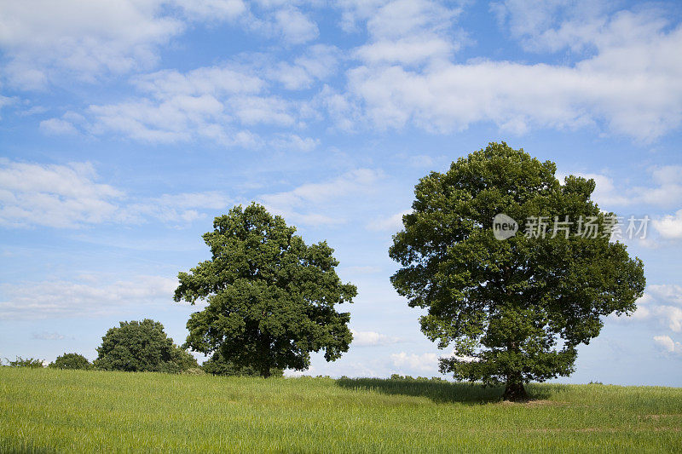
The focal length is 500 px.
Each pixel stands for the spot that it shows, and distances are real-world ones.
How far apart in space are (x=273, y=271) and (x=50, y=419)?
924 inches

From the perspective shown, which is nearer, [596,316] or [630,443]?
[630,443]

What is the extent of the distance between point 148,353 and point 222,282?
35.9m

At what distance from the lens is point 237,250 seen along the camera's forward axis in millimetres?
42188

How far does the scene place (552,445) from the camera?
17.9 m

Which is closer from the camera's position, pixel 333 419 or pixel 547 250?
pixel 333 419

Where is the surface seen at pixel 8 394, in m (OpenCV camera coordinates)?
(-17.80, 8.98, 26.94)

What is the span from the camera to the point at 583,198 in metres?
31.7

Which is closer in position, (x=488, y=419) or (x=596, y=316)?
(x=488, y=419)

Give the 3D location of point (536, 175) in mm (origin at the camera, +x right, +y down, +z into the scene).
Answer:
(12319, -3274, 31719)

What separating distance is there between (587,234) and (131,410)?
2671 centimetres

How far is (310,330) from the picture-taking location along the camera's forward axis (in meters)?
41.5

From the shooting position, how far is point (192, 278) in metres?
42.7

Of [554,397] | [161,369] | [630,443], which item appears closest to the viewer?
[630,443]

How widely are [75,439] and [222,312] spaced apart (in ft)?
79.4

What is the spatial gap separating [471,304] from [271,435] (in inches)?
673

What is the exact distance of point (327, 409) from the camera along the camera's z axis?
27.9m

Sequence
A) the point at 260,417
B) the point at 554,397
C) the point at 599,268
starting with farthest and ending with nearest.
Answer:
1. the point at 554,397
2. the point at 599,268
3. the point at 260,417

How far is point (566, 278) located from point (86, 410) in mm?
25803

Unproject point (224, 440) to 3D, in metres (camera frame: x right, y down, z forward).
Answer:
(-3.99, 7.33, 17.27)

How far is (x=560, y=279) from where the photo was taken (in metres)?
29.0

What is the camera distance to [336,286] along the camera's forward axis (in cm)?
4366

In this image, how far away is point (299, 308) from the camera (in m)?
40.8
